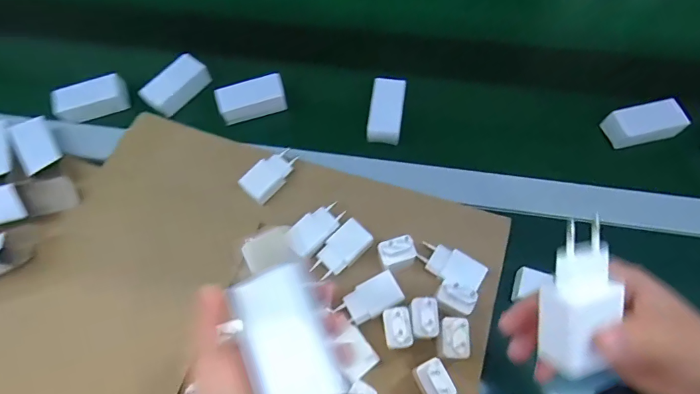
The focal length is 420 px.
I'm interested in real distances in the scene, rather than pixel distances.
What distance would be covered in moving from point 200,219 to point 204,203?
2.2 cm

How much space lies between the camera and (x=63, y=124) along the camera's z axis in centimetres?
60.7

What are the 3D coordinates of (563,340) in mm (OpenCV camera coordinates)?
(116, 78, 229)

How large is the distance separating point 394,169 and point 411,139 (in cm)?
18.0

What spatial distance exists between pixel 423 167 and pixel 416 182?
22 millimetres

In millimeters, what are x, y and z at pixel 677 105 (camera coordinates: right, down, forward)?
(443, -124, 568)

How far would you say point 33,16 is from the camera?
108.9cm

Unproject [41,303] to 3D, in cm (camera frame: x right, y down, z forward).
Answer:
(-37.7, 13.0, 51.9)

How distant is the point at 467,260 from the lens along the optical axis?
484mm

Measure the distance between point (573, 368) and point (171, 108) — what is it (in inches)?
23.38

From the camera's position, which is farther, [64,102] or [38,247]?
[64,102]

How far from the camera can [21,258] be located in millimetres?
527

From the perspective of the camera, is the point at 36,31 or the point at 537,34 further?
the point at 537,34

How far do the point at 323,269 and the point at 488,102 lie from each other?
45.6cm

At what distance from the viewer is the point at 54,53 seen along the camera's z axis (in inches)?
44.77

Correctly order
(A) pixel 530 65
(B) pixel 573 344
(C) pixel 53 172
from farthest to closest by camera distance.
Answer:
(A) pixel 530 65
(C) pixel 53 172
(B) pixel 573 344

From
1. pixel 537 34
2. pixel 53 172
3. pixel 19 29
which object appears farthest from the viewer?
pixel 537 34

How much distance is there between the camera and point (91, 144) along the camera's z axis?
0.621 metres

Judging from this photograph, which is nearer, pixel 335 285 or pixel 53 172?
pixel 335 285

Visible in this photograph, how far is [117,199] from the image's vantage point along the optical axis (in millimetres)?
571

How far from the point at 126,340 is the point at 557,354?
0.482m

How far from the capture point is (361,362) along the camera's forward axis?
438 millimetres

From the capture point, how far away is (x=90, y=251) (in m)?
0.545
